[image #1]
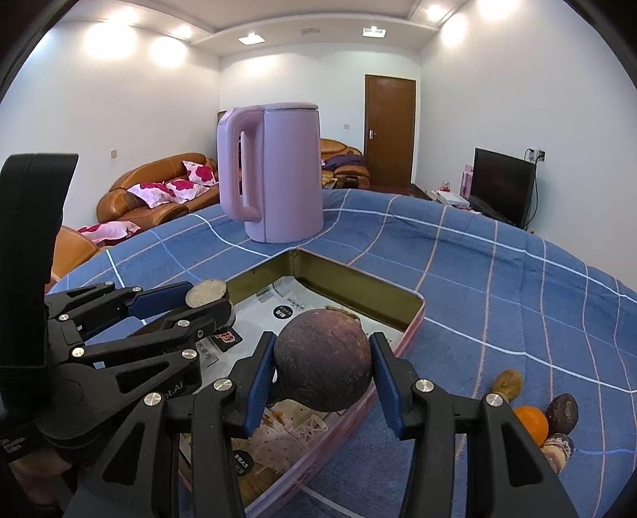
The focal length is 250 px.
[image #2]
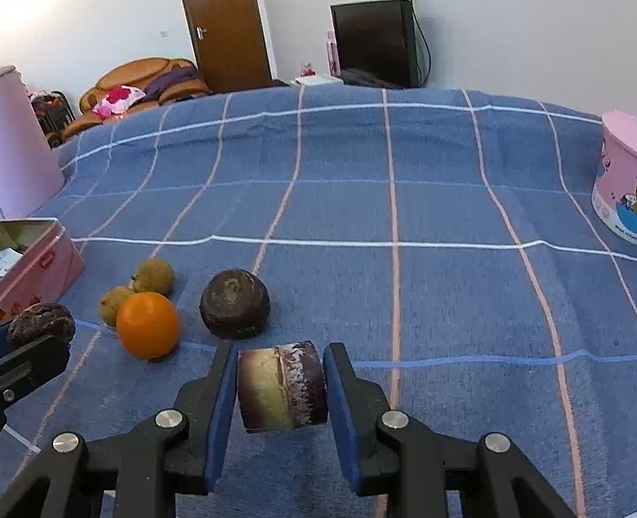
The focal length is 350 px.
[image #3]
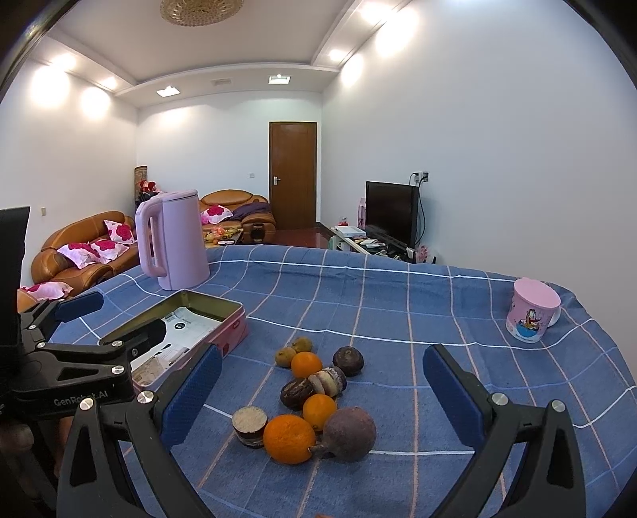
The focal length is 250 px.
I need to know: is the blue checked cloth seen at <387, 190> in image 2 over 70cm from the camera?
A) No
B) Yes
A
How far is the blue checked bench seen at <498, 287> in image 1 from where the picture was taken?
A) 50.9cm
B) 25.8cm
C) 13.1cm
B
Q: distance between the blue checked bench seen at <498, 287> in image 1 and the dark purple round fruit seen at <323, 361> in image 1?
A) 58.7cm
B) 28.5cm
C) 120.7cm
B
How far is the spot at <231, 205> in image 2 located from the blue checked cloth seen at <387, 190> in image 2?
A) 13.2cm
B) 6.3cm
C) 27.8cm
A
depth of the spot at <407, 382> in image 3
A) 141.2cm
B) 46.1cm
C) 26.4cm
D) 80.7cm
C
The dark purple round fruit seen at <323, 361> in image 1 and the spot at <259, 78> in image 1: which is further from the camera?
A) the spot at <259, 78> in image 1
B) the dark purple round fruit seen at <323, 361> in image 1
A
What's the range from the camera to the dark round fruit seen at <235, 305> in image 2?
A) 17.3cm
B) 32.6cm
A
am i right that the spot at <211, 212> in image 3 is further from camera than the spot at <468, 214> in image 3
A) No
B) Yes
B
